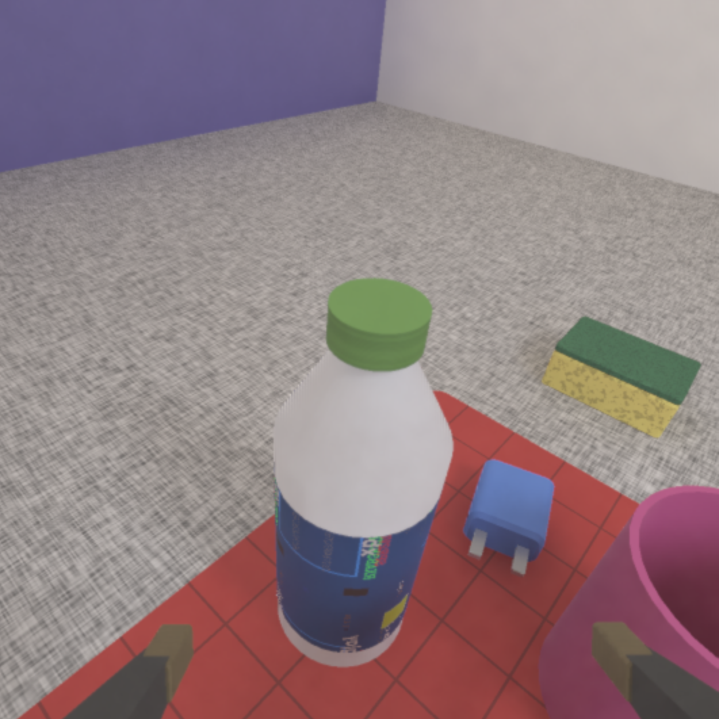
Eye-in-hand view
the bottle vertical alignment error from the gripper axis, hand camera: up: 35 millimetres
the mug lateral side relative to the gripper: right
depth reading for the mug: 169 millimetres
claw tip to the sponge distance: 295 millimetres
the bottle lateral displacement relative to the gripper: left: 8 millimetres
tip-to-pixel column 396, row 473 offset: right: 4 millimetres, up: 36 millimetres, forward: 28 millimetres
